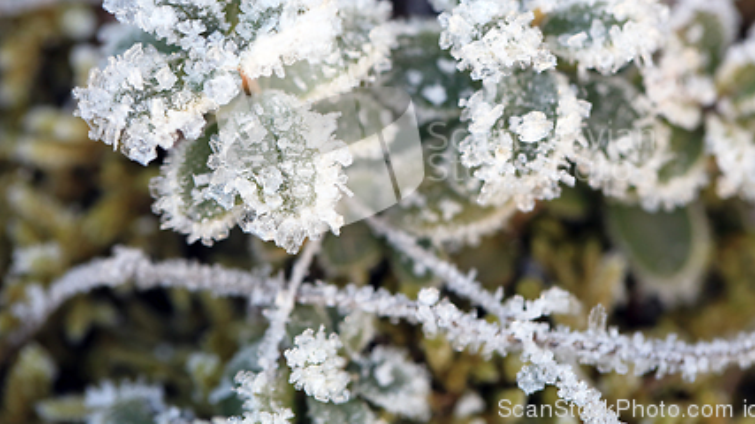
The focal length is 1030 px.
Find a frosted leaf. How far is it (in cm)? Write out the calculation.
Location: (152, 99)
Endpoints: (76, 113), (239, 82)
Size in pixels = √((239 − 76)² + (113 − 82)²) = 166 px
Real size ≈ 1.2 cm
Depth = focal length × real size / size in pixels = 1030 × 1.2 / 166 = 7.4 cm
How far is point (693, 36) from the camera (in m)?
0.104
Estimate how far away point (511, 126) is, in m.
0.081
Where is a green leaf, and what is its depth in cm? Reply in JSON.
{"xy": [190, 193], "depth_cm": 7.9}
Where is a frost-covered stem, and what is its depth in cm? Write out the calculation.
Location: (142, 281)
Endpoints: (11, 310), (276, 281)
Size in pixels = √((276 − 11)² + (310 − 281)²) = 267 px
Real size ≈ 2.4 cm
Depth = focal length × real size / size in pixels = 1030 × 2.4 / 267 = 9.3 cm
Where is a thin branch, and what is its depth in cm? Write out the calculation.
Location: (285, 310)
Endpoints: (262, 370), (319, 237)
Size in pixels = √((319 − 262)² + (370 − 237)²) = 145 px
Real size ≈ 1.2 cm
Depth = focal length × real size / size in pixels = 1030 × 1.2 / 145 = 8.5 cm
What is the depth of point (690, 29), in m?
0.104
